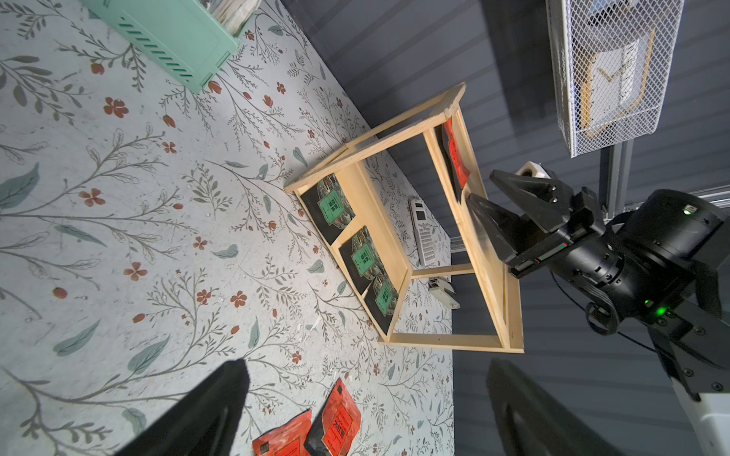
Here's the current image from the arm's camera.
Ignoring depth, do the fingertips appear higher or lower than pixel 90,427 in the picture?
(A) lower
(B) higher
B
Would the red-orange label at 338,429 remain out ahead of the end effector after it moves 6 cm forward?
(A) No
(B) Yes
B
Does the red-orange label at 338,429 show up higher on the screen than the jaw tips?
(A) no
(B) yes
A
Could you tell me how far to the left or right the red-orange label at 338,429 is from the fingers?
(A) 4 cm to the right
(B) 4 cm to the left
B
